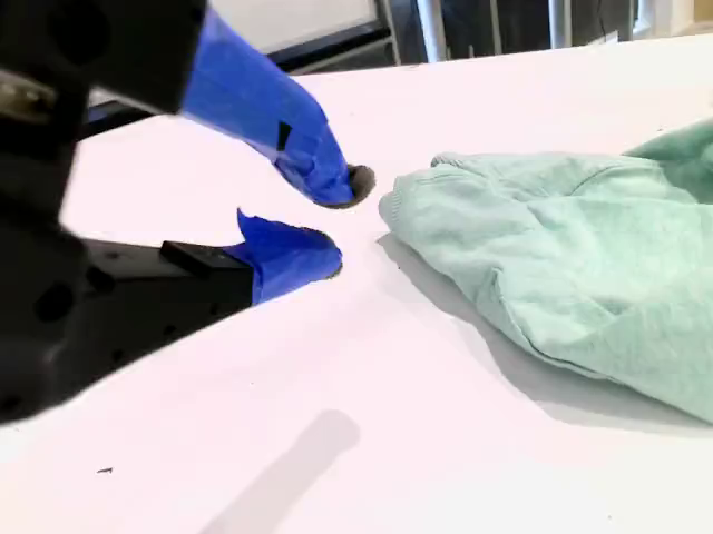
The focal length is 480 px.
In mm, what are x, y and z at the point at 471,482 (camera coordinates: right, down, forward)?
(21, 57, 112)

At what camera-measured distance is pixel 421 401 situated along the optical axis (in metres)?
0.138

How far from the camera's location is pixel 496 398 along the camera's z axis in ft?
0.434

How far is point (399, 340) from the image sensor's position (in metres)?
0.165

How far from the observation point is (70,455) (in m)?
0.153

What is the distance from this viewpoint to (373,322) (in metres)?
0.179

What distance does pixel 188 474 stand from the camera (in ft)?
0.442

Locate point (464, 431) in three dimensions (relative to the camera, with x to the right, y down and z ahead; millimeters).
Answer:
(21, 50, 126)

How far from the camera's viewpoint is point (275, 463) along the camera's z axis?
0.131 meters

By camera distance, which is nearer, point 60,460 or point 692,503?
point 692,503

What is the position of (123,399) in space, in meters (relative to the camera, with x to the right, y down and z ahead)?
(-0.091, 0.055, 0.172)

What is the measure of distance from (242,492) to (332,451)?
0.025 meters

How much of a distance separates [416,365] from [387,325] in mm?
27

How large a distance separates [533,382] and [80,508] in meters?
0.128

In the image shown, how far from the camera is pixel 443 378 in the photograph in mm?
144

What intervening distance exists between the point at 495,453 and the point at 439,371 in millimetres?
34

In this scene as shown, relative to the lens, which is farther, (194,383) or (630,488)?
(194,383)

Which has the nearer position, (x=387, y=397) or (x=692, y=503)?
(x=692, y=503)

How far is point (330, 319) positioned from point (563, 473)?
0.102 m

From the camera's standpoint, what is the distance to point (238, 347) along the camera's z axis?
18.4 cm
